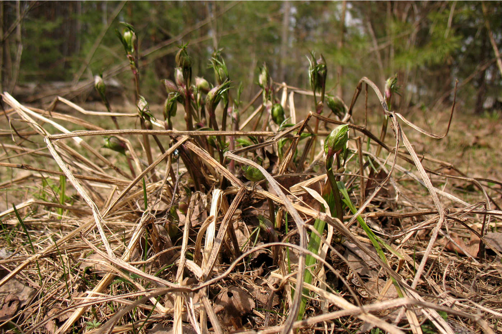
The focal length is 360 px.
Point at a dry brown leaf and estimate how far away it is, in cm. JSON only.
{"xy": [233, 306], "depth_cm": 28.9}
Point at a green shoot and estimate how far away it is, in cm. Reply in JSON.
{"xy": [28, 237], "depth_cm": 32.8}
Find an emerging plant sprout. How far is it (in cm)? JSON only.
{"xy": [388, 100], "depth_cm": 36.7}
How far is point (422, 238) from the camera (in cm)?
36.2
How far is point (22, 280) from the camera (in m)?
0.335
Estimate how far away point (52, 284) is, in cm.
32.4
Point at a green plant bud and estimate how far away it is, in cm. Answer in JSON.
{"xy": [317, 72], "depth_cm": 35.9}
